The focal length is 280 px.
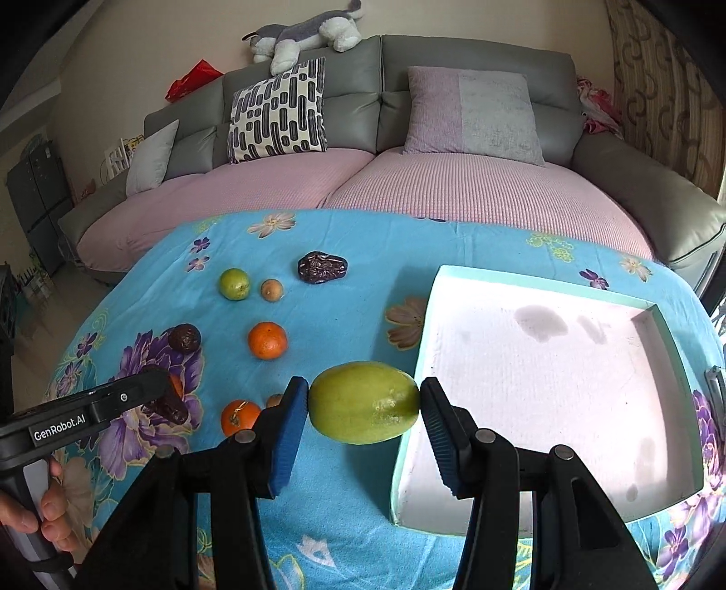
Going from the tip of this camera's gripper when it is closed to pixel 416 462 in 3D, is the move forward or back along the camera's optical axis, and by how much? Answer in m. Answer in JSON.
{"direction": "forward", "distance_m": 0.038}

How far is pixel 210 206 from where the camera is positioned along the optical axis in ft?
1.933

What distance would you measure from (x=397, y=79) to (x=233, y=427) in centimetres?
113.4

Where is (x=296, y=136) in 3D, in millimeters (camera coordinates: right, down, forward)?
(-209, -566, 751)

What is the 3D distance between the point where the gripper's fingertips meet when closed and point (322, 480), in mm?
92

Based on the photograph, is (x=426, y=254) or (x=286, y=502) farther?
(x=426, y=254)

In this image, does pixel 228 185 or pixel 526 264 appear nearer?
pixel 526 264

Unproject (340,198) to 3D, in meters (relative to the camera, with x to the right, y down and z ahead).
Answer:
(-0.042, -0.226, 0.520)

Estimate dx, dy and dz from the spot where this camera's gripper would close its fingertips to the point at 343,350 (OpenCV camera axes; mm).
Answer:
(-17, -2, 116)

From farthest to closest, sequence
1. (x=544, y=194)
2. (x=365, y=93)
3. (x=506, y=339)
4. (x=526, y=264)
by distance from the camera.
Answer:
1. (x=365, y=93)
2. (x=544, y=194)
3. (x=526, y=264)
4. (x=506, y=339)

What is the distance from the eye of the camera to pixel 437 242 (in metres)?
0.346

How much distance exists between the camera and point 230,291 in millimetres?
299

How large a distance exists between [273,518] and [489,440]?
161 mm

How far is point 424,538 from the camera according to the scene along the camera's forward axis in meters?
0.130

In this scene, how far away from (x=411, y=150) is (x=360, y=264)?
533mm

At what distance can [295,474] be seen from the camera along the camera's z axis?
17.0cm

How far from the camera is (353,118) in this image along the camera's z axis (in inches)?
31.99

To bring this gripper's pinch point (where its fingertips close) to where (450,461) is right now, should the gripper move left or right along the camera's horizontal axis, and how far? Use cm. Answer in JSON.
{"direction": "right", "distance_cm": 2.6}

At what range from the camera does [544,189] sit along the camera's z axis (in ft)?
1.475

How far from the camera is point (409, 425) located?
0.112 meters

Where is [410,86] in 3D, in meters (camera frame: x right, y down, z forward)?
(0.158, -0.734, 0.673)

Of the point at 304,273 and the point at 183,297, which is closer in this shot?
the point at 304,273

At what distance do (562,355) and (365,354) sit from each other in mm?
185

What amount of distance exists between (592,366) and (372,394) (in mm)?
227

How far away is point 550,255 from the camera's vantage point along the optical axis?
308 millimetres

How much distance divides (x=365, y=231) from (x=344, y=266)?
9.7 cm

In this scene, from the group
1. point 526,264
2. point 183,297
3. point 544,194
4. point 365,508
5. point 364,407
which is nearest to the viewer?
point 364,407
